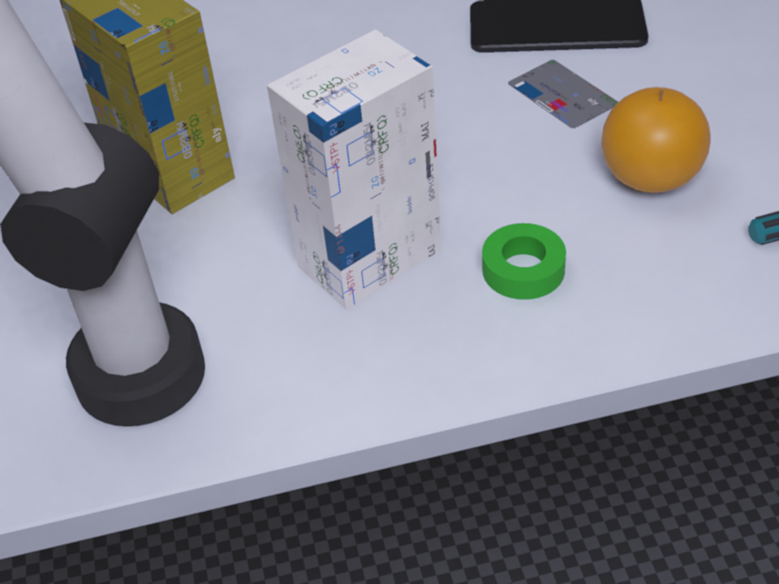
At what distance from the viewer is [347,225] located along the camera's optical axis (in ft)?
2.565

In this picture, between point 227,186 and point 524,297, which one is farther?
point 227,186

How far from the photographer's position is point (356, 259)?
80.8 centimetres

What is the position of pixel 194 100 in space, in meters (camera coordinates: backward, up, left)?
(-0.871, 0.144, 0.147)

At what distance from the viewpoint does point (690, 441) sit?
1689mm

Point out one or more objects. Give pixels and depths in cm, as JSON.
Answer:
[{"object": "box", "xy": [359, 165], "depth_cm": 75.6}]

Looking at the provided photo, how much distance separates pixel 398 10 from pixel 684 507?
86.7 centimetres

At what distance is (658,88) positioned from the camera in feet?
2.873

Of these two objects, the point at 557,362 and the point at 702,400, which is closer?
the point at 557,362

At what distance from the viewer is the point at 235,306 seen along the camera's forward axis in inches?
33.23

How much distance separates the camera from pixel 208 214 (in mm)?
916

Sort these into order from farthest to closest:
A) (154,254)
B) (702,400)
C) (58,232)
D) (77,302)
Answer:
(702,400), (154,254), (77,302), (58,232)

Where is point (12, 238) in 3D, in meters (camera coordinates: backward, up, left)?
(-0.663, 0.031, 0.217)

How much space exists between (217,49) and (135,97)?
24.9cm

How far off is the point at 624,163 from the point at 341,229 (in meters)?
0.231

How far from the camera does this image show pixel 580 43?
1.032 m

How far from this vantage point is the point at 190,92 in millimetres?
863

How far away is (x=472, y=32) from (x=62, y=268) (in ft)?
1.692
